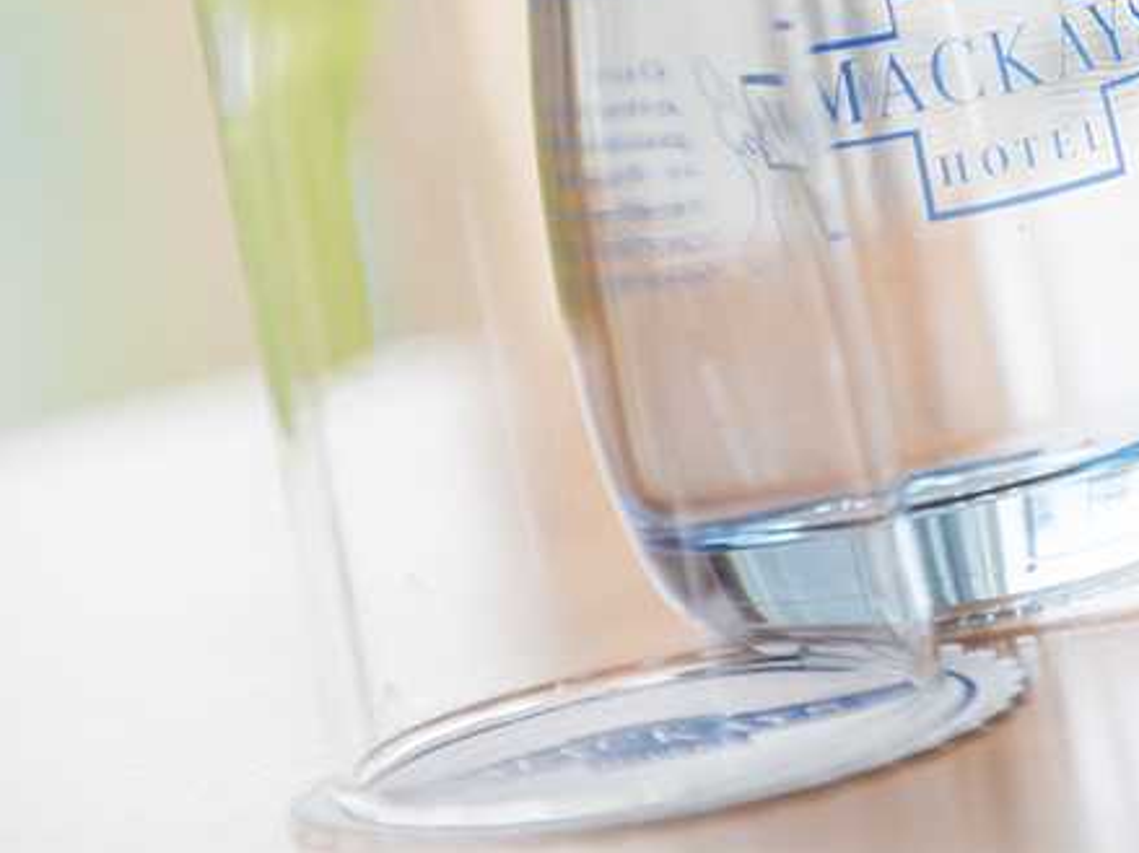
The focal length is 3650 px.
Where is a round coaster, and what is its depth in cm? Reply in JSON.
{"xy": [670, 745], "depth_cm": 43.6}
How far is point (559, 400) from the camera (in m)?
0.460
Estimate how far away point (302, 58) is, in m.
0.462
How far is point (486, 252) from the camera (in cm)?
45.6
